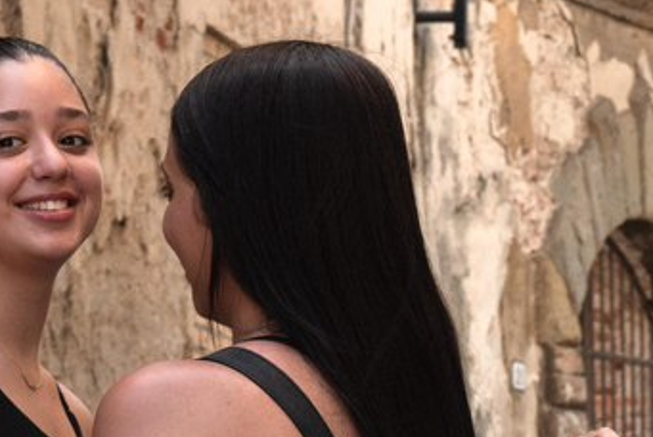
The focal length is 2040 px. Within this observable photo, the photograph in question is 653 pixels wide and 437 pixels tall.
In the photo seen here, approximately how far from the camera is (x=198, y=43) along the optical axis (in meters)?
7.42

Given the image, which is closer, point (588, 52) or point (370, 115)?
point (370, 115)

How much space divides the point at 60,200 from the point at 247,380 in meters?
0.79

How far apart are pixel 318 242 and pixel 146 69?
15.2ft

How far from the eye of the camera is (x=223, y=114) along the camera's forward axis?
2.42 m

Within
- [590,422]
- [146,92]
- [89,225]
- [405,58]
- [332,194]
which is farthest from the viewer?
[590,422]

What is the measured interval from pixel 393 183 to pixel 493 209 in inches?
326

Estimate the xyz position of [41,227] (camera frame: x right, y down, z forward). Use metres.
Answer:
(-0.42, 0.01, 2.98)

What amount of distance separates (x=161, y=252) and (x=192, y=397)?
4.77 m

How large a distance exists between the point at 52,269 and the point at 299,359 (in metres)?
0.78

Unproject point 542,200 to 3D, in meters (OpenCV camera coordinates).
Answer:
(1.17, -0.10, 11.20)

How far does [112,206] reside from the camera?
662 cm

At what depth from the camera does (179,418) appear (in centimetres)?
225

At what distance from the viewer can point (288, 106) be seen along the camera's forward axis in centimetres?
241

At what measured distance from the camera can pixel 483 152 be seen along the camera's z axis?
10.7 metres

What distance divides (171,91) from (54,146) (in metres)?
4.15

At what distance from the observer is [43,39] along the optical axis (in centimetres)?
630

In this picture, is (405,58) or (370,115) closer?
(370,115)

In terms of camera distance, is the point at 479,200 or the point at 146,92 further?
the point at 479,200

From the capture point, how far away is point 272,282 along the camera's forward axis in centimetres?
239

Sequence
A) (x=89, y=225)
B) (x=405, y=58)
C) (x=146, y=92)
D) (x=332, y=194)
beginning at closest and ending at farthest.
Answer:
(x=332, y=194) → (x=89, y=225) → (x=146, y=92) → (x=405, y=58)

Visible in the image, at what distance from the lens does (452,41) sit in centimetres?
1044

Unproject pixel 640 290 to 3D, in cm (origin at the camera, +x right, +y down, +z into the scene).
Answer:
(194, 45, 1273)
